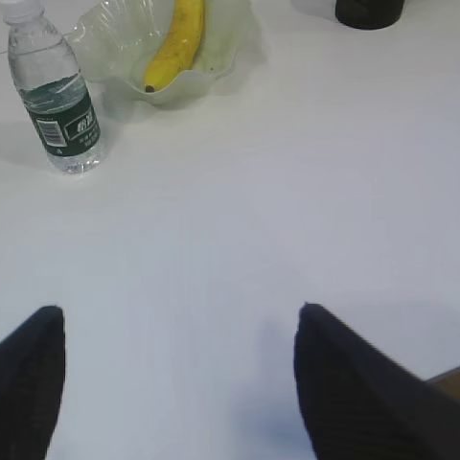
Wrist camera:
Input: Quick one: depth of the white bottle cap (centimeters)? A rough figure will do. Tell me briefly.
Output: Depth: 36 centimeters.
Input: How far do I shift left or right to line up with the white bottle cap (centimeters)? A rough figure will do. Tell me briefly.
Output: 12 centimeters left, approximately.
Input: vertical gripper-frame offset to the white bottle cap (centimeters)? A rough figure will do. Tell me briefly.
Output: Nudge it 8 centimeters up.
